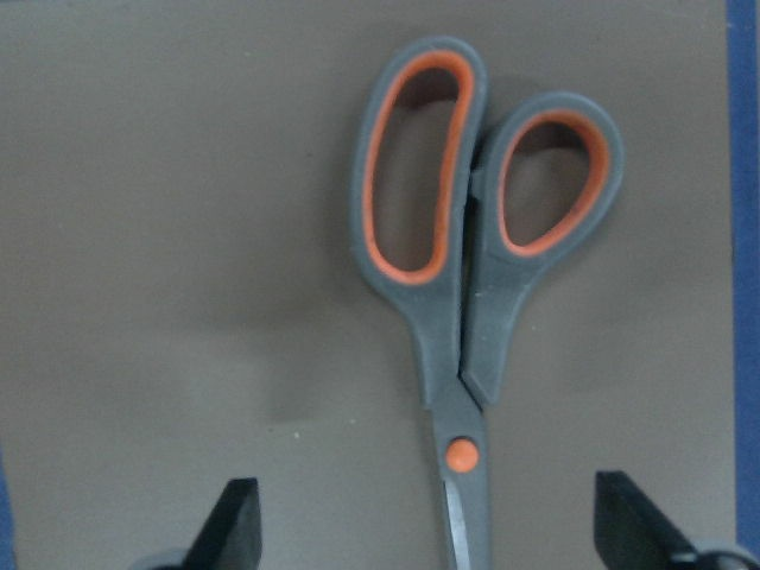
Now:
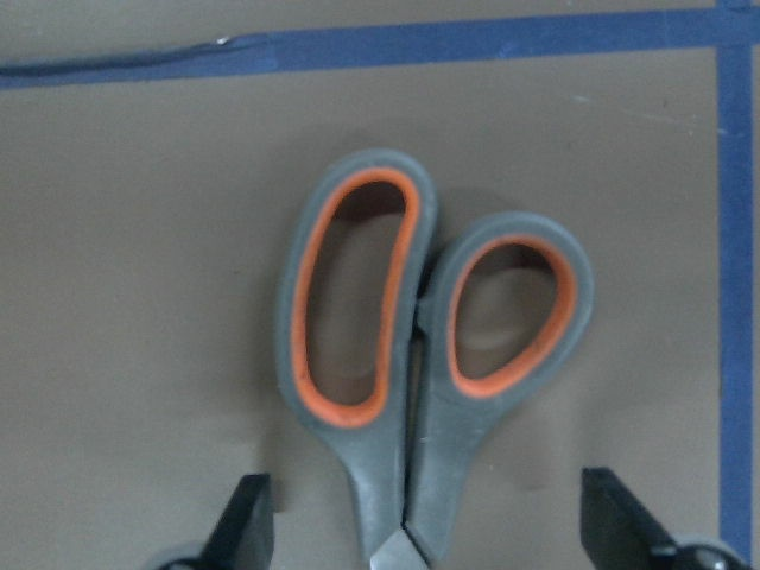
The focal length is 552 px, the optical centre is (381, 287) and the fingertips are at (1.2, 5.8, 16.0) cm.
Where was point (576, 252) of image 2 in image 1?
[608, 125]
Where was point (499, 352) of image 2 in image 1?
[540, 220]
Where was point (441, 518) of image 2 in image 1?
[493, 365]
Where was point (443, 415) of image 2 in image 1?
[494, 272]
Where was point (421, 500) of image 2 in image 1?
[475, 348]
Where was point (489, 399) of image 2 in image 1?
[535, 257]
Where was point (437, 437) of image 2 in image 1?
[489, 292]
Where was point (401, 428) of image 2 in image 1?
[458, 284]
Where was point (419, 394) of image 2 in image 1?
[472, 258]
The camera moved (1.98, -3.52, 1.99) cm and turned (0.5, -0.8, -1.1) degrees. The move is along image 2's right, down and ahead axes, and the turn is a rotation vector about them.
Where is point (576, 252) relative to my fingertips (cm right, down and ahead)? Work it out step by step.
Match in image 1: (608, 125)
Lens distortion: small
With the camera's turn undone = (608, 125) rotated by (-0.5, 0.8, 1.1) degrees = (620, 134)
Parallax in y = 134 − 252 = -118 px
Pixels from centre = 134 − 287 = -153 px
Depth = (focal length × move down − pixels from centre × move ahead) / parallax = (552 × (-3.52) − (-153) × 1.99) / (-118) = (-1943.04 − (-304.47)) / (-118) = -1638.57 / (-118) = 13.9 cm
Right of the camera = (x − centre x) × depth / focal length = (576 − 381) × 13.9 / 552 = 4.9 cm
Down from the camera = (y − centre y) × depth / focal length = (252 − 287) × 13.9 / 552 = -0.9 cm
From the fingertips = (right, down, depth) − fingertips = (4.9, -0.9, 13.9) − (1.2, 5.8, 16.0) = (3.7, -6.7, -2.1) cm
Between the fingers? no
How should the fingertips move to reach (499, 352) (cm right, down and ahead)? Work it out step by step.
Match in image 1: (540, 220)
Lens distortion: small
With the camera's turn undone = (540, 220) rotated by (-0.5, 0.8, 1.1) degrees = (549, 228)
Parallax in y = 228 − 352 = -124 px
Pixels from centre = 228 − 287 = -59 px
Depth = (focal length × move down − pixels from centre × move ahead) / parallax = (552 × (-3.52) − (-59) × 1.99) / (-124) = (-1943.04 − (-117.41)) / (-124) = -1825.63 / (-124) = 14.7 cm
Right of the camera = (x − centre x) × depth / focal length = (499 − 381) × 14.7 / 552 = 3.1 cm
Down from the camera = (y − centre y) × depth / focal length = (352 − 287) × 14.7 / 552 = 1.7 cm
From the fingertips = (right, down, depth) − fingertips = (3.1, 1.7, 14.7) − (1.2, 5.8, 16.0) = (1.9, -4.1, -1.3) cm
Between the fingers? no
